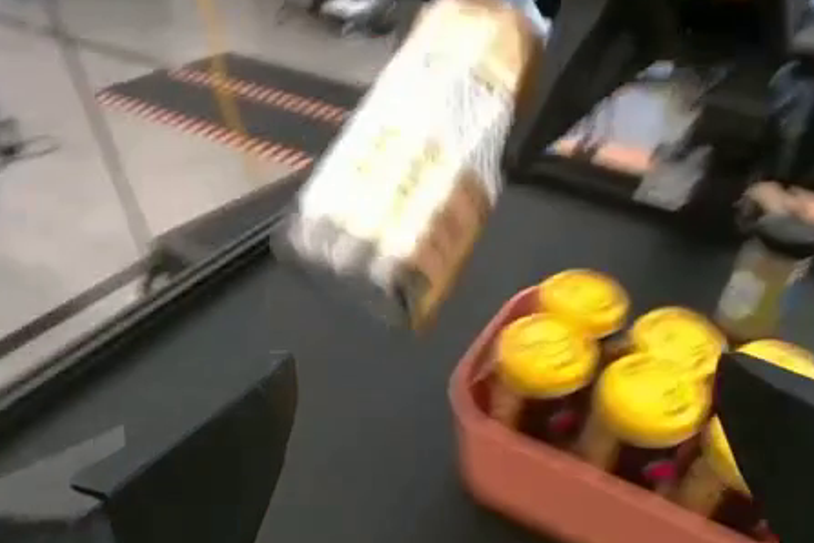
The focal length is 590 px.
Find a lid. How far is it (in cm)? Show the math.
Location: (547, 354)
Endpoints: (500, 335), (589, 380)
Apparent span = sqrt((589 - 500)^2 + (380 - 335)^2) = 100 px
Real span ≈ 5.2 cm
Depth = focal length * real span / apparent span = 590 * 5.2 / 100 = 30.7 cm
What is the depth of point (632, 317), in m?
0.518
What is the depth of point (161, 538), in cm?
6.7
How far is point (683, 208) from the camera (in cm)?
65.3
